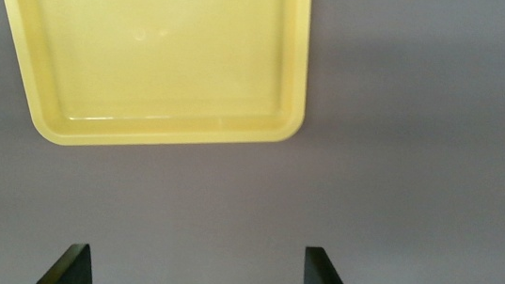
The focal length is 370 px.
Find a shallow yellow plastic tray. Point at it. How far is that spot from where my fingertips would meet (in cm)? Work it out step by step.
Where the fingertips would meet: pixel (201, 253), depth ≈ 16.4 cm
Shallow yellow plastic tray: pixel (159, 15), depth ≈ 42.6 cm
Ahead = object depth - fingertip depth = 42.6 - 16.4 = 26.2 cm
Right of the fingertips ≈ -6.6 cm
Down from the fingertips ≈ -18.3 cm
Straight-line distance = sqrt(ahead^2 + right^2 + down^2) = sqrt(26.2^2 + (-6.6)^2 + (-18.3)^2) = 32.6 cm
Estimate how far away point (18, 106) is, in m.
0.467
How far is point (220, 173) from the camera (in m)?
0.499
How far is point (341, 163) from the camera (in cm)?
49.3
